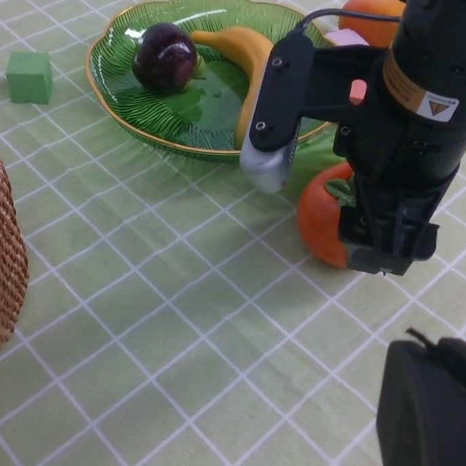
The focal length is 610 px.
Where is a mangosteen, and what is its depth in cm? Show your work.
Location: (165, 55)
Edges: (148, 28), (180, 91)
Size in the image = sqrt((180 - 148)^2 + (91 - 28)^2) = 71 px
True size: about 6.6 cm
Depth = focal length * true size / size in the image = 610 * 6.6 / 71 = 56.7 cm
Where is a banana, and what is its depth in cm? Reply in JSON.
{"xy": [249, 53], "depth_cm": 59.1}
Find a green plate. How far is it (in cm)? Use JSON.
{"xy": [104, 93], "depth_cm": 59.1}
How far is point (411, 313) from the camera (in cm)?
45.8
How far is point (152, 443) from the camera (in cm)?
37.9
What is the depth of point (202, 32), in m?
0.650
